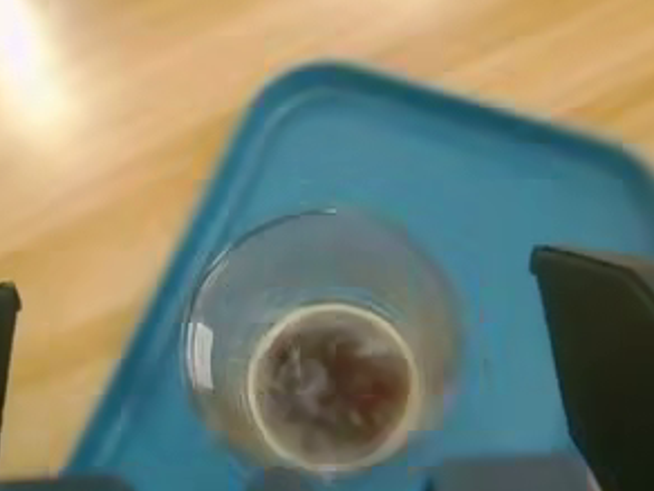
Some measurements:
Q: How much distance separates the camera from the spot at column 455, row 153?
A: 277 mm
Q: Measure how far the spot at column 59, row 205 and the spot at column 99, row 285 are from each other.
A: 43 mm
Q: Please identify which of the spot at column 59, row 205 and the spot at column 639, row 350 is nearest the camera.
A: The spot at column 639, row 350
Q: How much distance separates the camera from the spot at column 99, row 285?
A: 272 mm
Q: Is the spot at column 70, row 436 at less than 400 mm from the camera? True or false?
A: True
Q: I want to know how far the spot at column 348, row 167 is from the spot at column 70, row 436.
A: 156 mm
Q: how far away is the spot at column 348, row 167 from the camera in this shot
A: 280 mm
